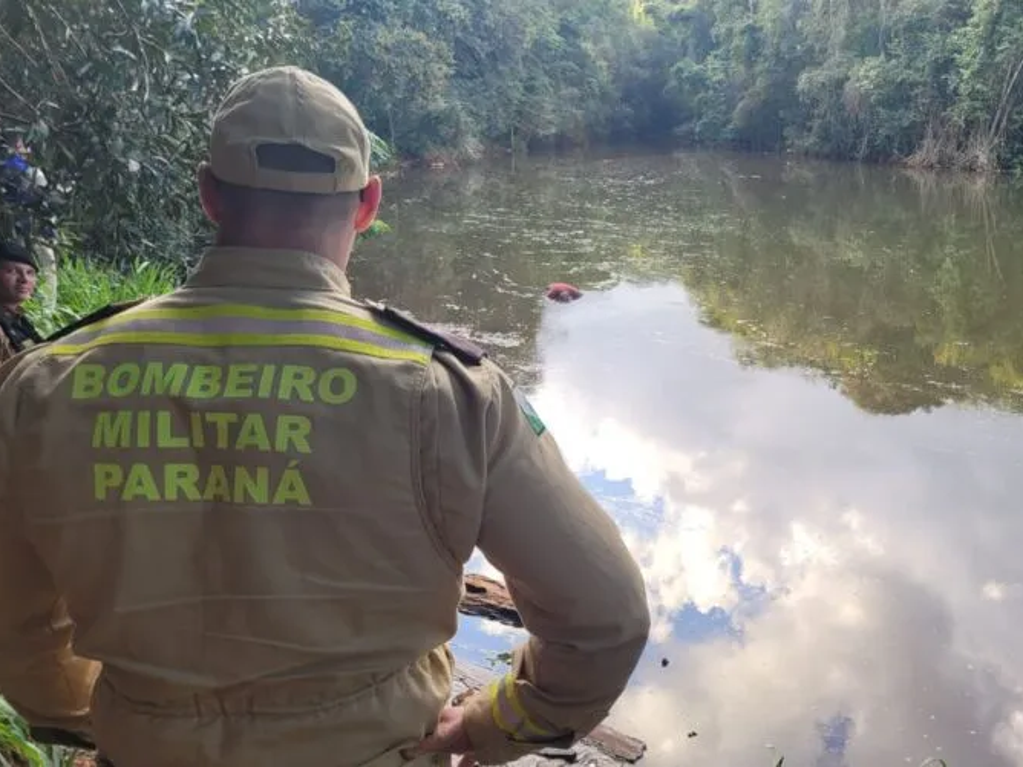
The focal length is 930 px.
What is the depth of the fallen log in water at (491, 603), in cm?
372.5
